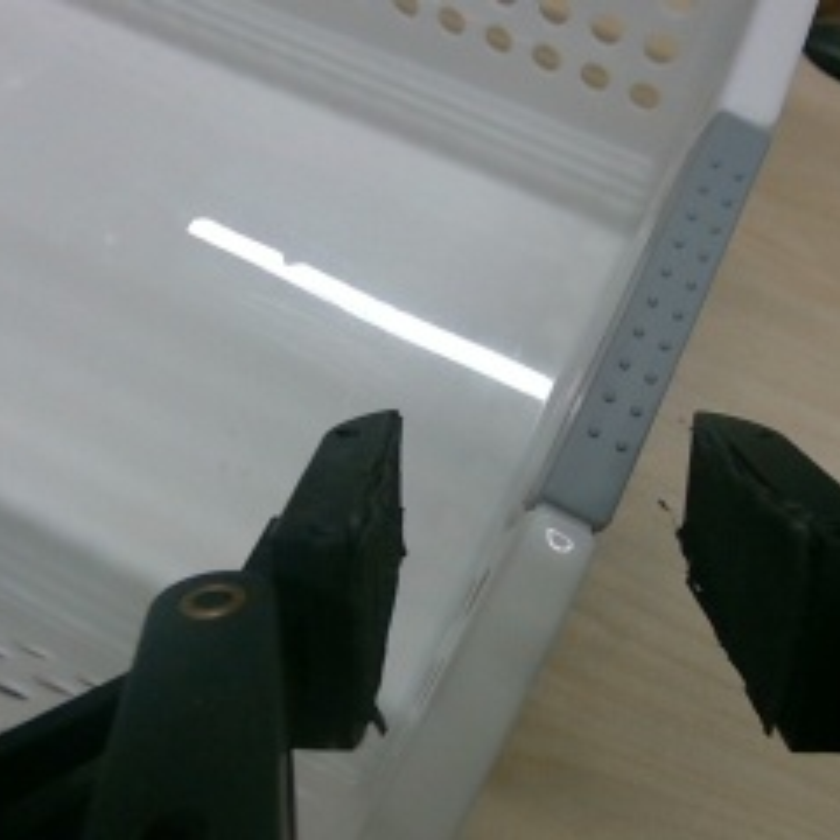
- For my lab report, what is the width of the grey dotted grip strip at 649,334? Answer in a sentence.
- The grey dotted grip strip at 649,334 has a width of 1.1 cm.
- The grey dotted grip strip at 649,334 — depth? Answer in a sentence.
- The grey dotted grip strip at 649,334 sits 11.7 cm from the camera.
